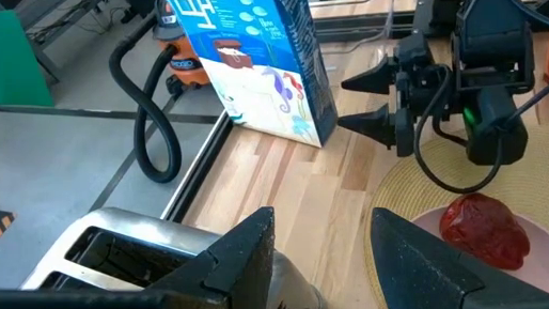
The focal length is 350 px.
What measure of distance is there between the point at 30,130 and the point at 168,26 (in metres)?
1.614

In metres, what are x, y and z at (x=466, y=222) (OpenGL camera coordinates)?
(0.200, -0.071, -0.345)

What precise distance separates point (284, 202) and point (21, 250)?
2114 millimetres

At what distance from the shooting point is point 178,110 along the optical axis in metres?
2.481

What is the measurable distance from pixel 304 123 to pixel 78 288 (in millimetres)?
369

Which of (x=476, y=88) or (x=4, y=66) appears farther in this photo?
(x=4, y=66)

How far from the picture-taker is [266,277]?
8.7 centimetres

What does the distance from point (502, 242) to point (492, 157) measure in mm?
101

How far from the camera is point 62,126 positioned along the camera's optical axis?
2.807 metres

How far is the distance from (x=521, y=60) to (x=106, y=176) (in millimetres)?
2292

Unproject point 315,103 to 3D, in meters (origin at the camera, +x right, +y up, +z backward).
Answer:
(0.063, 0.078, -0.524)

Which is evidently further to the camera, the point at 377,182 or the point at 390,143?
the point at 377,182

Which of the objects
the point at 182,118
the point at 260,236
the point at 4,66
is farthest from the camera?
the point at 4,66

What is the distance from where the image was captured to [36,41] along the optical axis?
10.601 ft

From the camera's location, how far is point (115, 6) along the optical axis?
4004 millimetres

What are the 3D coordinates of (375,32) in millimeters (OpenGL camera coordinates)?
(217, 261, -734)

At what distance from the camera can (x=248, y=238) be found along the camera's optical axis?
8.1 cm

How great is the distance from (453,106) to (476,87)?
0.041 m

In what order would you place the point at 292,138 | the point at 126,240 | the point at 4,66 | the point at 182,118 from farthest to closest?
the point at 4,66
the point at 182,118
the point at 292,138
the point at 126,240

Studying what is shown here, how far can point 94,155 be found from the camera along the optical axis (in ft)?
7.924

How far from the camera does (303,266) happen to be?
1.488 ft

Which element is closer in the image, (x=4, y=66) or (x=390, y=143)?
(x=390, y=143)

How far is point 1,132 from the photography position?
3043 millimetres
